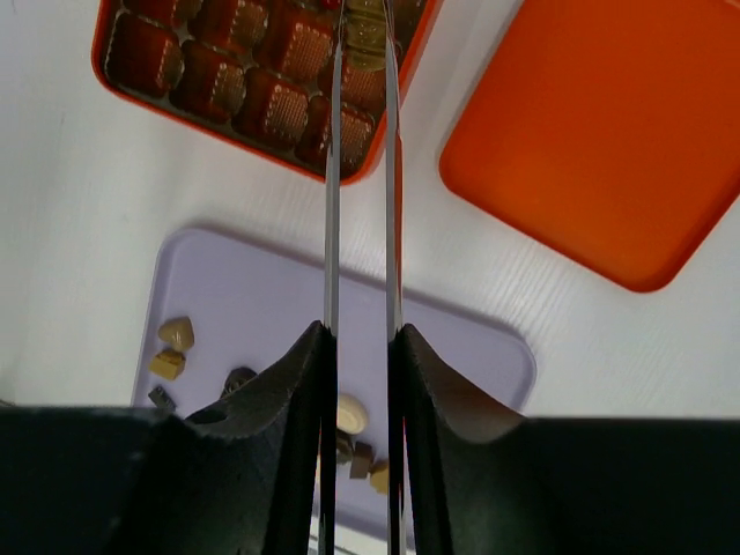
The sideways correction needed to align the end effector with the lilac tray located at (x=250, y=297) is 0.09 metres left.
